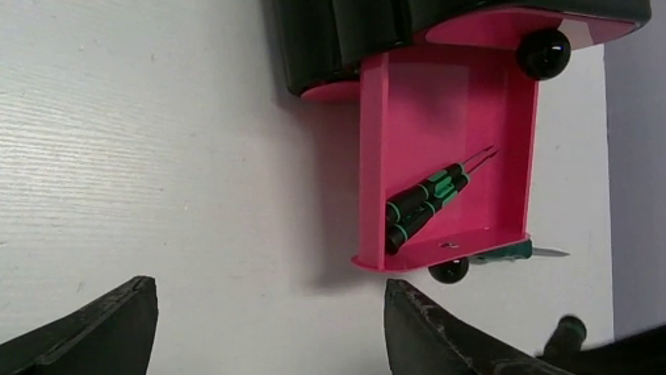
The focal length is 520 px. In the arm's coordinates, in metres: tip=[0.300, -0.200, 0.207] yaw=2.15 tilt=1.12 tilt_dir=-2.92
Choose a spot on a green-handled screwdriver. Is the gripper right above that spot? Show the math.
Green-handled screwdriver: at (403, 204)
Going straight down, the gripper lands at: (89, 289)
Offset right in the picture ~ 0.189 m
Offset up in the picture ~ 0.060 m
Picture right, in the arm's axes = (cos(yaw), sin(yaw)) = (cos(2.15), sin(2.15)) = (-0.547, 0.837)
Picture up, in the arm's axes = (-sin(yaw), cos(yaw)) = (-0.837, -0.547)
Move = offset right * picture right + offset up * picture up = 0.189 * (-0.547, 0.837) + 0.060 * (-0.837, -0.547) = (-0.154, 0.125) m
New position = tip + move = (0.300, -0.200) + (-0.154, 0.125) = (0.146, -0.075) m
Distance to move = sqrt((-0.154)**2 + 0.125**2) = 0.198 m
Lined up (within 0.02 m)? 0.198 >= 0.02, so no
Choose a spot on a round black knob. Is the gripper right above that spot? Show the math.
Round black knob: at (543, 54)
Going straight down, the gripper lands at: (89, 289)
Offset right in the picture ~ 0.207 m
Offset up in the picture ~ 0.139 m
Picture right, in the arm's axes = (cos(yaw), sin(yaw)) = (cos(2.15), sin(2.15)) = (-0.547, 0.837)
Picture up, in the arm's axes = (-sin(yaw), cos(yaw)) = (-0.837, -0.547)
Move = offset right * picture right + offset up * picture up = 0.207 * (-0.547, 0.837) + 0.139 * (-0.837, -0.547) = (-0.230, 0.097) m
New position = tip + move = (0.300, -0.200) + (-0.230, 0.097) = (0.070, -0.103) m
Distance to move = sqrt((-0.230)**2 + 0.097**2) = 0.250 m
Lined up (within 0.02 m)? 0.250 >= 0.02, so no
